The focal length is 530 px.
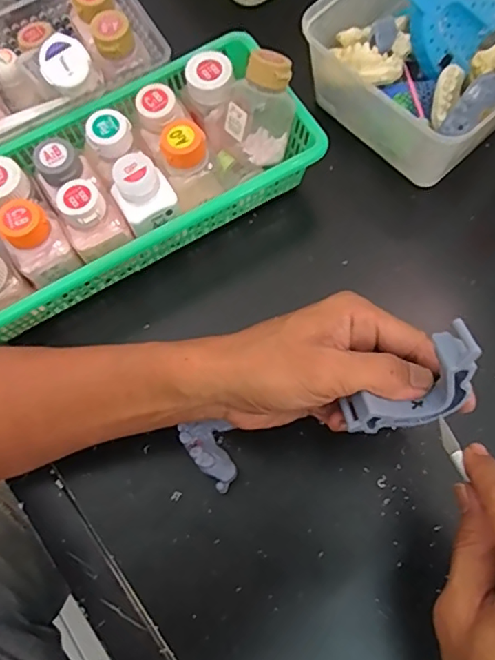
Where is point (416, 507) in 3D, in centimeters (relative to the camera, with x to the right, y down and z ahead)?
(11.9, 12.5, 35.8)

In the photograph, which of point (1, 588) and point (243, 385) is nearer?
point (243, 385)

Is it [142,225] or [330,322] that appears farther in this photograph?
[142,225]

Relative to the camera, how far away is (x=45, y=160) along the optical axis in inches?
15.36

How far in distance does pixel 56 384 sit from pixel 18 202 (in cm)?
13.7

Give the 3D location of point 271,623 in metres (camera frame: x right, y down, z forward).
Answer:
(0.016, 0.197, 0.340)

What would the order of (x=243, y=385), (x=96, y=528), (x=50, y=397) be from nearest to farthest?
1. (x=243, y=385)
2. (x=50, y=397)
3. (x=96, y=528)

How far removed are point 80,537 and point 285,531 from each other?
142mm

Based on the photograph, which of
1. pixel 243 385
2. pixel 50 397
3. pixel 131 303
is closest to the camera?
pixel 243 385

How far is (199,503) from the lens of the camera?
0.37 metres

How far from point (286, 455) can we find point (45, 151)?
27.1cm

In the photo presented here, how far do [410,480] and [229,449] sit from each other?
13.1 centimetres

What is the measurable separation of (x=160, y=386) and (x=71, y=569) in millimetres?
154

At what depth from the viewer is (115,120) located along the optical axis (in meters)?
0.40

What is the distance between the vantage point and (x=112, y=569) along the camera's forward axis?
0.35 meters

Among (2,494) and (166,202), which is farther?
(2,494)

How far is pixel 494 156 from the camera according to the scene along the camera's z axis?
462 millimetres

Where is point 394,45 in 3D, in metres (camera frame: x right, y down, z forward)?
(0.117, -0.223, 0.442)

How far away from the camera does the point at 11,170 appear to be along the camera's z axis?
15.47 inches

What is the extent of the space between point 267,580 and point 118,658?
4.27 inches

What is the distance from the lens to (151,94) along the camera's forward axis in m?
0.41

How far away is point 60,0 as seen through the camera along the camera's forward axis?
47.5 cm

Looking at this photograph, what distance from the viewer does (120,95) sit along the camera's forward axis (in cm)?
43.3
